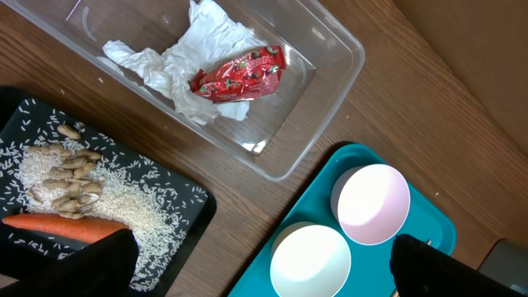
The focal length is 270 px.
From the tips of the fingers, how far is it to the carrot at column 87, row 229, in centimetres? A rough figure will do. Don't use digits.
Thirty-two centimetres.
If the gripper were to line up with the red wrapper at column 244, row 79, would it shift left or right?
Left.
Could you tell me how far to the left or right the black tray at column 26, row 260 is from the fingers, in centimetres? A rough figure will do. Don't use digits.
Left twenty-nine centimetres.
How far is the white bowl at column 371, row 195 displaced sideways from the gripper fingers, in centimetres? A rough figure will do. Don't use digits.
Right seventeen centimetres.
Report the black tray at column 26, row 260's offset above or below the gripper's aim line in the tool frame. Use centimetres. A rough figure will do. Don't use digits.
Down nineteen centimetres.
